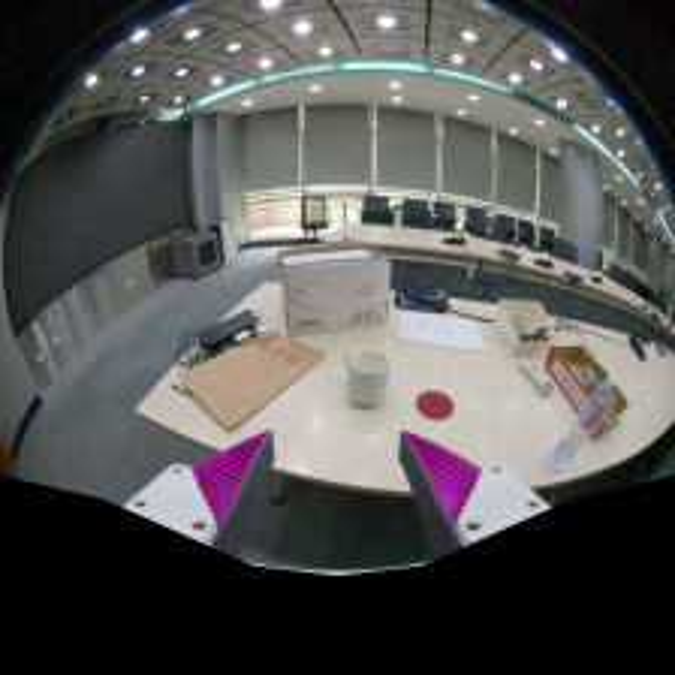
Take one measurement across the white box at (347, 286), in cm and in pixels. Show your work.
Real size ≈ 31.3 cm
Opposite edges: (285, 293), (390, 282)
Apparent size = √((390 − 285)² + (293 − 282)²) = 106 px
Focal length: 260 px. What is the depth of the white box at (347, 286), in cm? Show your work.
Depth = focal length × real size ÷ apparent size = 260 × 31.3 ÷ 106 = 76.8 cm
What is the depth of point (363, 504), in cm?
103.9
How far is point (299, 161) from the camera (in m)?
4.344
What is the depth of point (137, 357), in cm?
191.5
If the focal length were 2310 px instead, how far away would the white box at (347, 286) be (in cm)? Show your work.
Depth = focal length × real size ÷ apparent size = 2310 × 31.3 ÷ 106 = 682.1 cm
